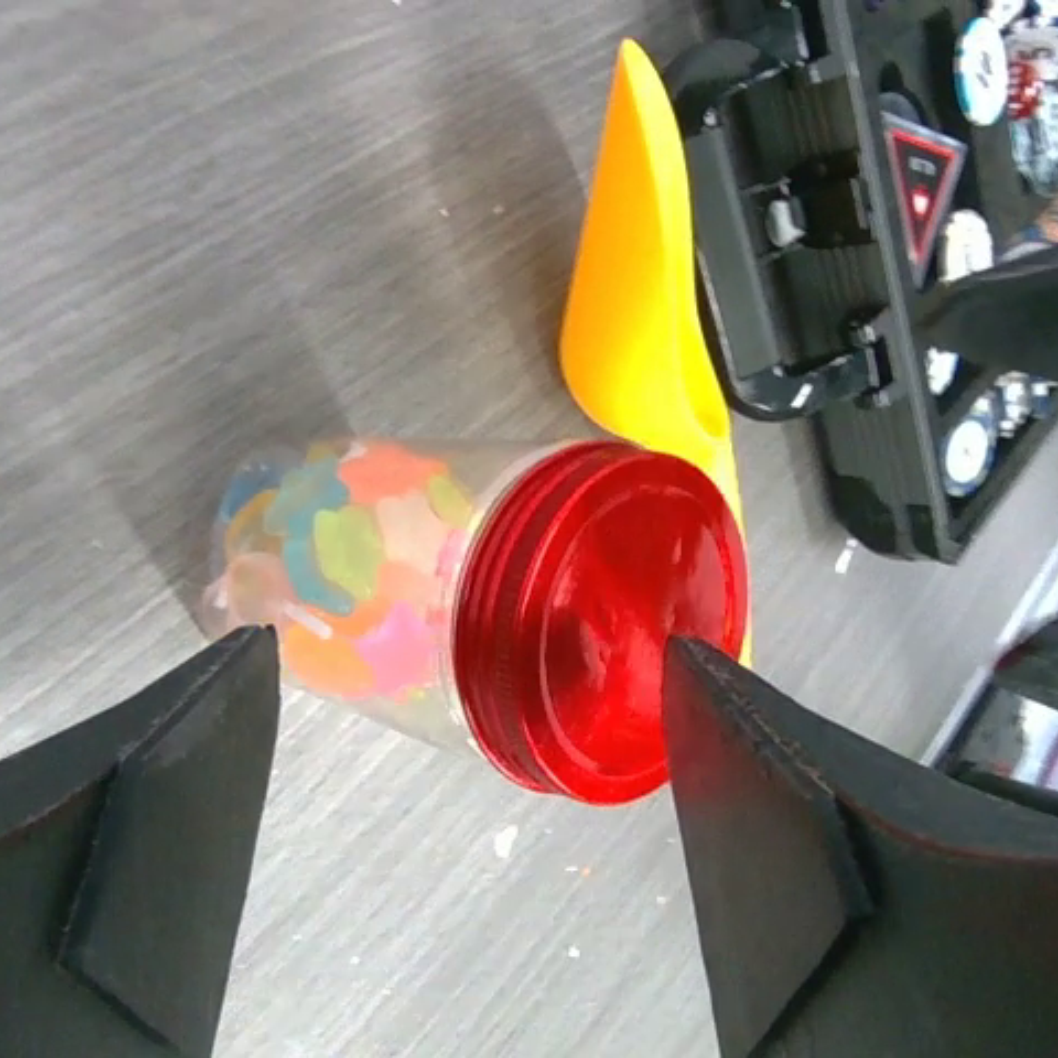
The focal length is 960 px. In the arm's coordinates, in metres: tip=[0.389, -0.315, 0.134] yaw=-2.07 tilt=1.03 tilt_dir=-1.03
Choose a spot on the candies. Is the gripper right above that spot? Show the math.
Candies: pixel (325, 556)
Where the gripper would land: (444, 644)
Gap right in the picture ≈ 0.006 m (measured in the arm's xy plane; from this camera angle, the point appears left of the landing spot)
Gap up in the picture ≈ 0.011 m
Picture right, in the arm's axes = (cos(yaw), sin(yaw)) = (cos(-2.07), sin(-2.07)) = (-0.479, -0.878)
Picture up, in the arm's axes = (-sin(yaw), cos(yaw)) = (0.878, -0.479)
Move = gap right × picture right + gap up × picture up = 0.006 × (-0.479, -0.878) + 0.011 × (0.878, -0.479) = (0.007, -0.011) m
New position = tip + move = (0.389, -0.315) + (0.007, -0.011) = (0.396, -0.326) m
Length of the move = √(0.007² + (-0.011)²) = 0.013 m
Lined up (within 0.02 m)? 0.013 < 0.02, so yes
